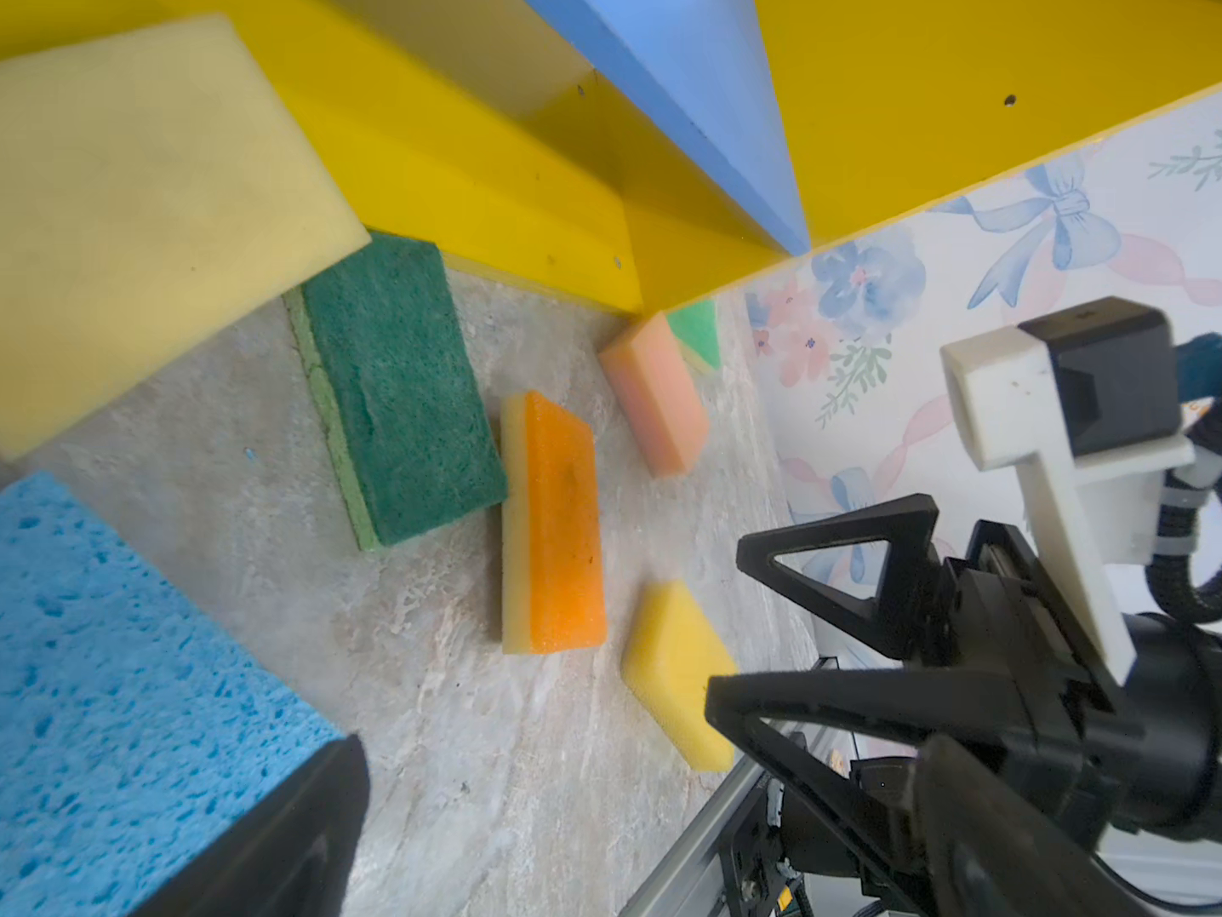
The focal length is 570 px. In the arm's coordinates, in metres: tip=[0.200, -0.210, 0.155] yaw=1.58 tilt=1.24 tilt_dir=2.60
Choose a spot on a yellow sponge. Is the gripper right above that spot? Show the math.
Yellow sponge: pixel (678, 652)
Where the gripper would land: (228, 770)
Offset right in the image ~ 0.242 m
Offset up in the image ~ 0.057 m
Image right, in the arm's axes = (cos(yaw), sin(yaw)) = (cos(1.58), sin(1.58)) = (-0.009, 1.000)
Image up, in the arm's axes = (-sin(yaw), cos(yaw)) = (-1.000, -0.009)
Move = offset right * image right + offset up * image up = 0.242 * (-0.009, 1.000) + 0.057 * (-1.000, -0.009) = (-0.059, 0.241) m
Goal = tip + move = (0.200, -0.210) + (-0.059, 0.241) = (0.141, 0.031) m
Length of the move = sqrt((-0.059)**2 + 0.241**2) = 0.248 m
Lined up (within 0.02 m)? 0.248 >= 0.02, so no
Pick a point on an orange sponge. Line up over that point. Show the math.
Orange sponge: pixel (553, 610)
Where the gripper would land: (228, 770)
Offset right in the image ~ 0.114 m
Offset up in the image ~ 0.059 m
Image right, in the arm's axes = (cos(yaw), sin(yaw)) = (cos(1.58), sin(1.58)) = (-0.009, 1.000)
Image up, in the arm's axes = (-sin(yaw), cos(yaw)) = (-1.000, -0.009)
Move = offset right * image right + offset up * image up = 0.114 * (-0.009, 1.000) + 0.059 * (-1.000, -0.009) = (-0.060, 0.113) m
Goal = tip + move = (0.200, -0.210) + (-0.060, 0.113) = (0.140, -0.097) m
Length of the move = sqrt((-0.060)**2 + 0.113**2) = 0.128 m
Lined up before moving (within 0.02 m)? 0.128 >= 0.02, so no
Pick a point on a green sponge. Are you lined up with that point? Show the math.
Green sponge: pixel (372, 312)
Where the gripper would land: (228, 770)
Offset right in the image ~ 0.005 m
Offset up in the image ~ 0.150 m
Image right, in the arm's axes = (cos(yaw), sin(yaw)) = (cos(1.58), sin(1.58)) = (-0.009, 1.000)
Image up, in the arm's axes = (-sin(yaw), cos(yaw)) = (-1.000, -0.009)
Move = offset right * image right + offset up * image up = 0.005 * (-0.009, 1.000) + 0.150 * (-1.000, -0.009) = (-0.150, 0.004) m
Goal = tip + move = (0.200, -0.210) + (-0.150, 0.004) = (0.050, -0.206) m
Length of the move = sqrt((-0.150)**2 + 0.004**2) = 0.150 m
Lined up (within 0.02 m)? 0.150 >= 0.02, so no
